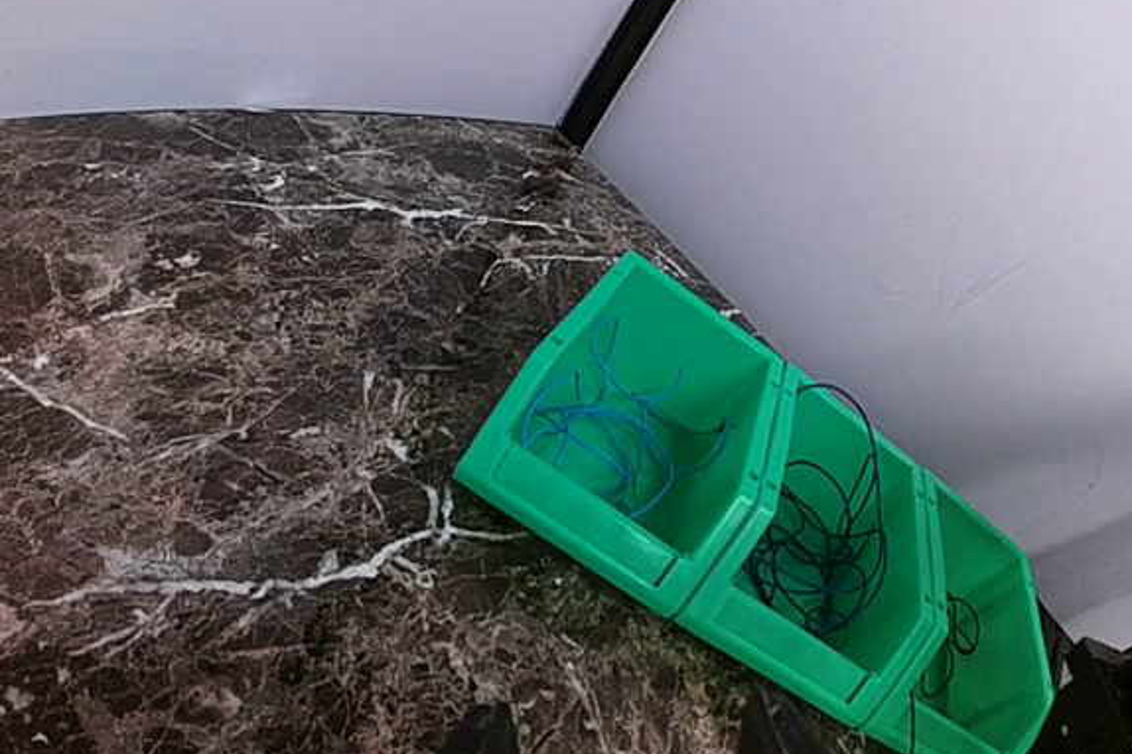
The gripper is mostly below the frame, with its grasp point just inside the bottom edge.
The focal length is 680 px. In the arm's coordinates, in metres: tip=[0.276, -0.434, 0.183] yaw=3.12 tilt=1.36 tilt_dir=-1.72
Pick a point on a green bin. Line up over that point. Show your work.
Green bin: at (663, 340)
Where the gripper would land: below the picture
Error right in the picture: about 0.093 m
Error up in the picture: about 0.303 m
Picture right, in the arm's axes = (cos(yaw), sin(yaw)) = (cos(3.12), sin(3.12)) = (-1.000, 0.022)
Picture up, in the arm's axes = (-sin(yaw), cos(yaw)) = (-0.022, -1.000)
Move = error right * picture right + error up * picture up = 0.093 * (-1.000, 0.022) + 0.303 * (-0.022, -1.000) = (-0.100, -0.301) m
New position = tip + move = (0.276, -0.434) + (-0.100, -0.301) = (0.176, -0.735) m
Length of the move = sqrt((-0.100)^2 + (-0.301)^2) = 0.317 m
Lined up to begin with (within 0.02 m)? 0.317 >= 0.02, so no
